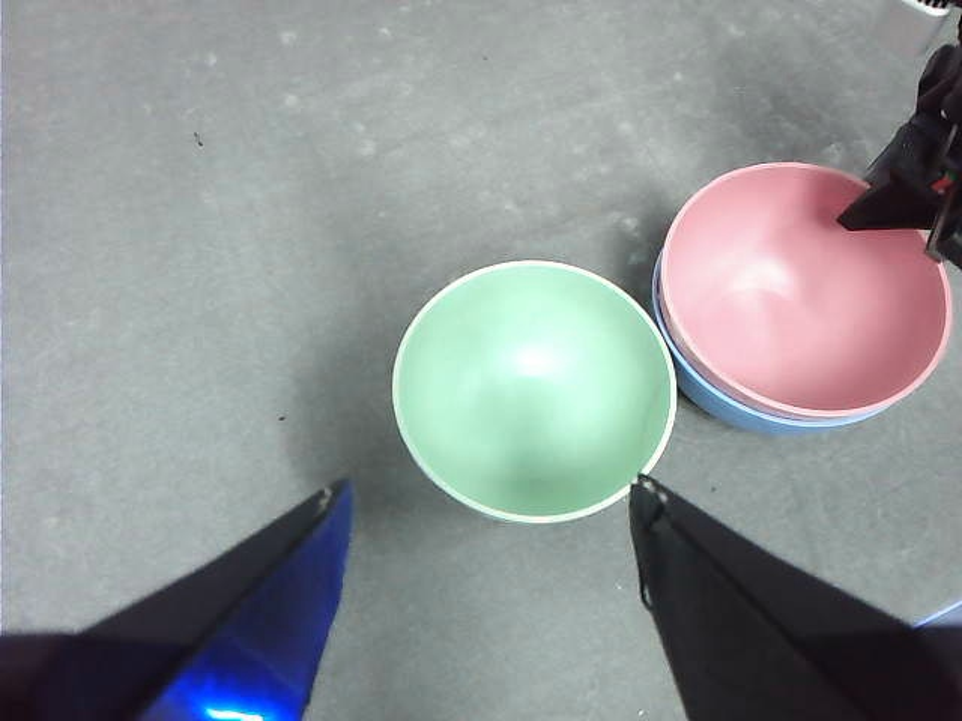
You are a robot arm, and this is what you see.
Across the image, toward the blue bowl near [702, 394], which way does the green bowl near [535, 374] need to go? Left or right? right
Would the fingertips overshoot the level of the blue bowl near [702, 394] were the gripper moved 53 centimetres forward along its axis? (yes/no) Yes
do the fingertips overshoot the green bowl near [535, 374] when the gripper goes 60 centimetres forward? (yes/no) Yes
